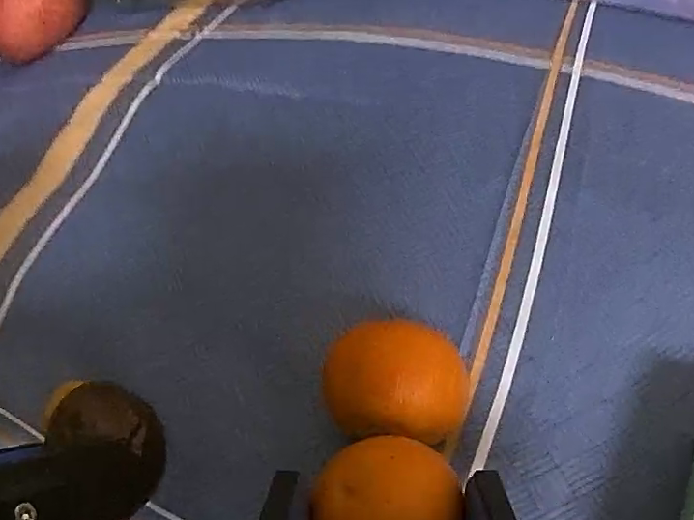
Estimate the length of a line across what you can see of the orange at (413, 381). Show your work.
Real size ~ 3.8 cm
Opposite edges: (322, 373), (469, 386)
Size in pixels = sqrt((469 - 322)**2 + (386 - 373)**2) = 148 px
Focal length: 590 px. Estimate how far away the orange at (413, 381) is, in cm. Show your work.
Distance = focal length * real size / size in pixels = 590 * 3.8 / 148 = 15.1 cm
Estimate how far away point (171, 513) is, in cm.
16.8
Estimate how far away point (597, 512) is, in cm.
15.1
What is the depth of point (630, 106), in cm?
21.6
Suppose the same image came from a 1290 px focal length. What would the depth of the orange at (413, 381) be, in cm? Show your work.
Distance = focal length * real size / size in pixels = 1290 * 3.8 / 148 = 33.1 cm
